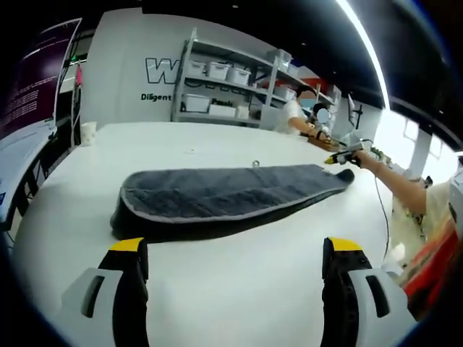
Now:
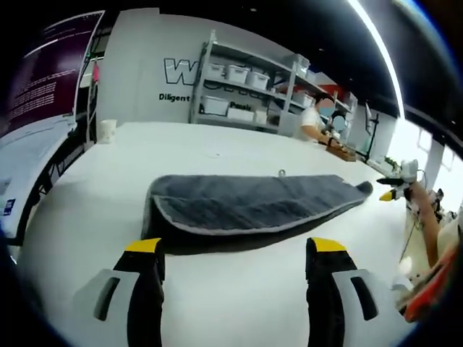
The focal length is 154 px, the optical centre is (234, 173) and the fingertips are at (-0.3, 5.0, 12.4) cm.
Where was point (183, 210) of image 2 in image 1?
[147, 200]
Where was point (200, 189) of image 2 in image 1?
[169, 183]
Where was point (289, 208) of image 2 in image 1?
[256, 197]
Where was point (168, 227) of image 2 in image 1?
[131, 216]
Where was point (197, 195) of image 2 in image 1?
[165, 188]
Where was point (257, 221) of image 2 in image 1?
[220, 210]
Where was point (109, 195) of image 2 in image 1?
[91, 194]
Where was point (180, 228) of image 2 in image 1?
[140, 216]
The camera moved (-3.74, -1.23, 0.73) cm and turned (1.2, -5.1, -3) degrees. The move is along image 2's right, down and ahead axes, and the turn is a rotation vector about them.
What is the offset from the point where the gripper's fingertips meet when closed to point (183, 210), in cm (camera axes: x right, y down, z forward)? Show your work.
In image 1: (147, 200)
Lens distortion: too large to triangulate
Depth by eye ~ 18.5 cm
Right of the camera ~ -6.5 cm
Down from the camera ~ 4.7 cm
Offset = (right, down, depth) - fingertips = (-6.5, 4.7, 18.5) - (-0.3, 5.0, 12.4) = (-6.2, -0.3, 6.1) cm
If I closed now, would that point be between the fingertips? no
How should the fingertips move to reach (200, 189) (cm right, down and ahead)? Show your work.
In image 1: (169, 183)
Lens distortion: too large to triangulate
Depth by eye ~ 29.6 cm
Right of the camera = (x - centre x) * depth / focal length = (200 - 234) * 29.6 / 154 = -6.5 cm
Down from the camera = (y - centre y) * depth / focal length = (189 - 173) * 29.6 / 154 = 3.1 cm
Offset = (right, down, depth) - fingertips = (-6.5, 3.1, 29.6) - (-0.3, 5.0, 12.4) = (-6.2, -1.9, 17.2) cm
If I closed now, would that point be between the fingertips? no
